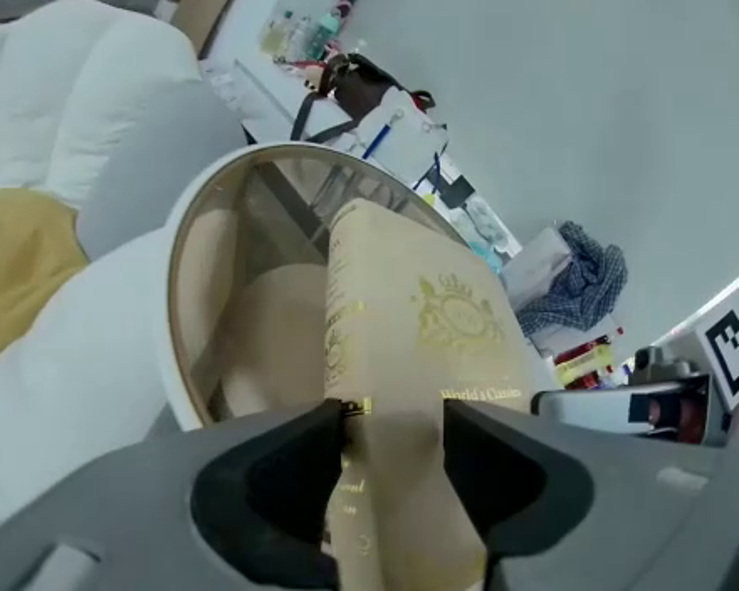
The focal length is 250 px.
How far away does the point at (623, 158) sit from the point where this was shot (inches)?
Around 17.3 inches
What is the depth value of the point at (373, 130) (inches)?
Around 24.3 inches
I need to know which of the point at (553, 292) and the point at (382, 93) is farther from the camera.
The point at (382, 93)
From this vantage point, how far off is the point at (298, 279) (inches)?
Around 21.7 inches
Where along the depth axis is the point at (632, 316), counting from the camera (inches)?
Around 22.5 inches
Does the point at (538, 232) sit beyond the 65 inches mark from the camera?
No
